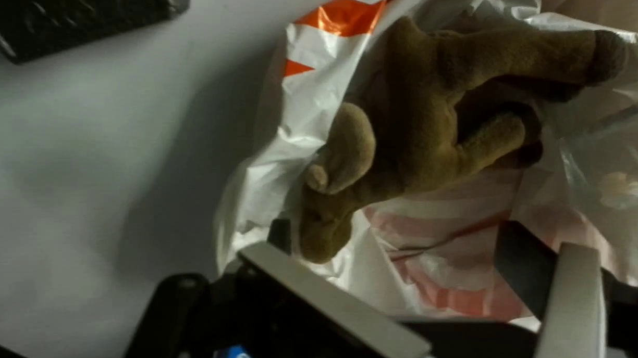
point x=427, y=235 depth from viewpoint	341 mm
point x=459, y=288 depth from viewpoint	319 mm
more remote of point x=137, y=41 and point x=575, y=26	point x=137, y=41
camera range gap point x=119, y=336 over point x=317, y=225	236 mm
point x=615, y=135 depth	218 mm
